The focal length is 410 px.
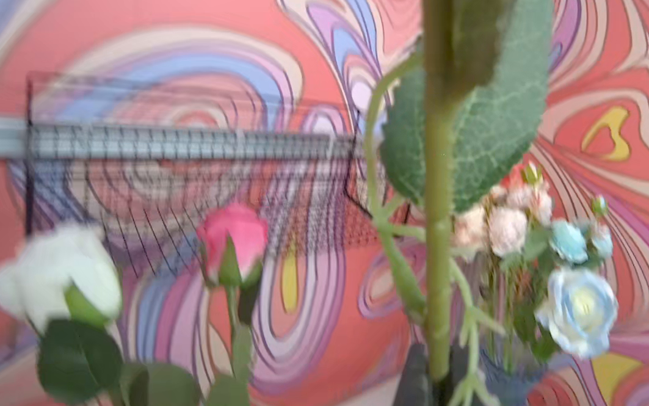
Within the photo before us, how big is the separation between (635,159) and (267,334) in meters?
0.688

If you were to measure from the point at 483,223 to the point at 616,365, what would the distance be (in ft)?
1.334

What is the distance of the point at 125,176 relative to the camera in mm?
558

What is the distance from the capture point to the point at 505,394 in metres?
0.572

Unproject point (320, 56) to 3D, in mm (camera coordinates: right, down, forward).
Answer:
(-5, -209, 622)

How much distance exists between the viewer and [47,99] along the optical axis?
0.498 metres

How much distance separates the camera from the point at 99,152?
49.1 centimetres

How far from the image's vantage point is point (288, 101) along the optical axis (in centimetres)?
62.0

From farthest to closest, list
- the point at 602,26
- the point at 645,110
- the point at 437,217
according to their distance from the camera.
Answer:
the point at 602,26 > the point at 645,110 > the point at 437,217

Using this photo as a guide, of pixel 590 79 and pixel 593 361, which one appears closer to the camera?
pixel 590 79

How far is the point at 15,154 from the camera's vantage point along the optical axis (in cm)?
46.3

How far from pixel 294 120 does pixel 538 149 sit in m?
0.518

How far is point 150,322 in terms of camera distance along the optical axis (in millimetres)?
634

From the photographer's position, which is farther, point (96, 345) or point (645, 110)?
point (645, 110)

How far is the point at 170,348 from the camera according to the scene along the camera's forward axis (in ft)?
2.159

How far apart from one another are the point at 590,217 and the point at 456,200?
2.578 feet

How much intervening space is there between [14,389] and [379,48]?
1.962ft

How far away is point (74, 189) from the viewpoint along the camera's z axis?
53.9cm

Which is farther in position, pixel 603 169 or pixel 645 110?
pixel 603 169

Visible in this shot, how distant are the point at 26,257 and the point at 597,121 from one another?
79.4cm

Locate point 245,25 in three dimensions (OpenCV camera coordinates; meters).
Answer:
(-0.101, -0.222, 0.560)

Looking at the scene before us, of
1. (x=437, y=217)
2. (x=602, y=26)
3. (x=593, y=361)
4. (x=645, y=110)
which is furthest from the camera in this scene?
(x=593, y=361)

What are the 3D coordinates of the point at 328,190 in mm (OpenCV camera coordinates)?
(12, -22, 704)
